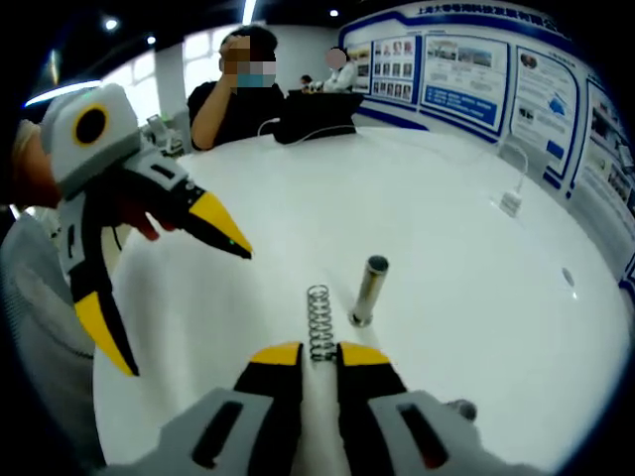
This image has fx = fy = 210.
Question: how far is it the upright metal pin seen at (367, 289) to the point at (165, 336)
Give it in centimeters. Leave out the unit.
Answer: 15

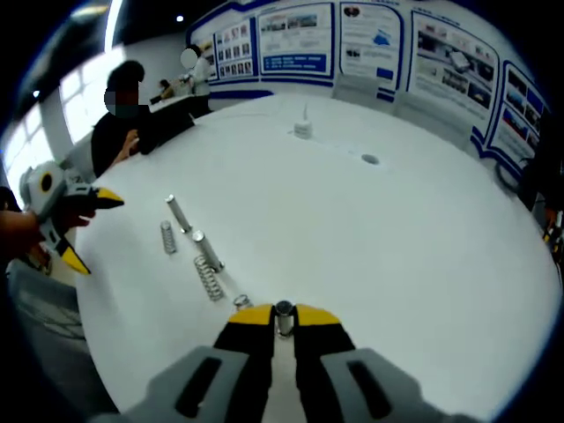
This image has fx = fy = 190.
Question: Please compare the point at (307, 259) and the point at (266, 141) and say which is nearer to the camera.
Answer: point at (307, 259)

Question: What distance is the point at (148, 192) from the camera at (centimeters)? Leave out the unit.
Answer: 30

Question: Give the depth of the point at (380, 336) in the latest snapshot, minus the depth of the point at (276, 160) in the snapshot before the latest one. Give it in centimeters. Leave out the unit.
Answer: -23

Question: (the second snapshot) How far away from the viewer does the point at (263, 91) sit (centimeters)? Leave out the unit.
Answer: 241

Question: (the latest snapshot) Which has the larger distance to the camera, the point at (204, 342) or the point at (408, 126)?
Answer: point at (408, 126)

